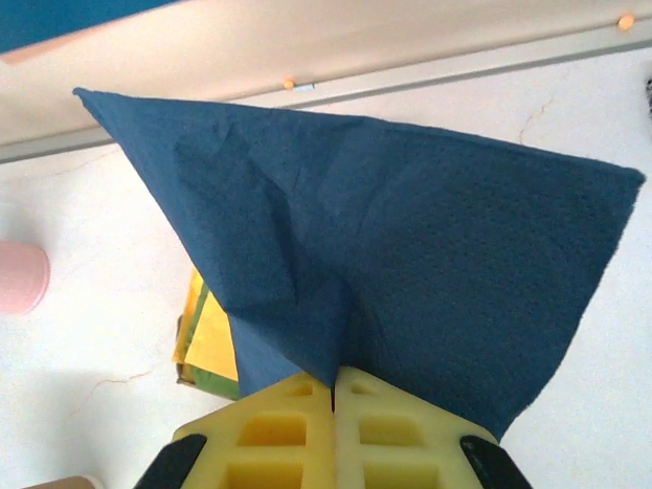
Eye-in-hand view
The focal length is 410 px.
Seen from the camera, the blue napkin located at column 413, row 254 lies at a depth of 8.6 cm.
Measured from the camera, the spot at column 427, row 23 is 37.8 cm away.
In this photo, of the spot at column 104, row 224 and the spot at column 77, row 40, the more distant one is the spot at column 104, row 224.
